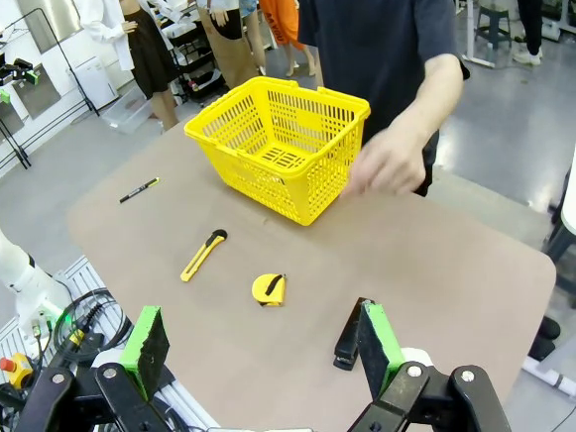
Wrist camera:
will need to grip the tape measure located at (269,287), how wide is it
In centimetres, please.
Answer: 6.1cm wide.
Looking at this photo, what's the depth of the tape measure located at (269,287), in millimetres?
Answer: Approximately 642mm.
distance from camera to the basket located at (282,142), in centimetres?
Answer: It's 95.5cm away.
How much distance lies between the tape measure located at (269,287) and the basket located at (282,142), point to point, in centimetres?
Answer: It's about 44.8cm.
